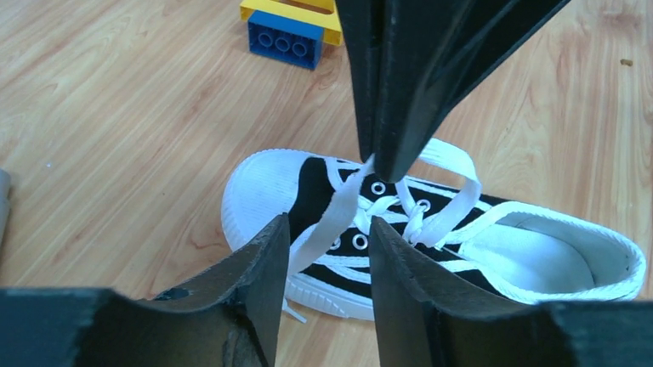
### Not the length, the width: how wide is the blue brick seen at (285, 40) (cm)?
3.6 centimetres

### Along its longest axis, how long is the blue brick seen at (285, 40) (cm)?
6.6 centimetres

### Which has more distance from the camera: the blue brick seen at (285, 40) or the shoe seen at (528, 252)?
The blue brick

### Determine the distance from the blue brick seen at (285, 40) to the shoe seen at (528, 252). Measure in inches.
10.1 inches

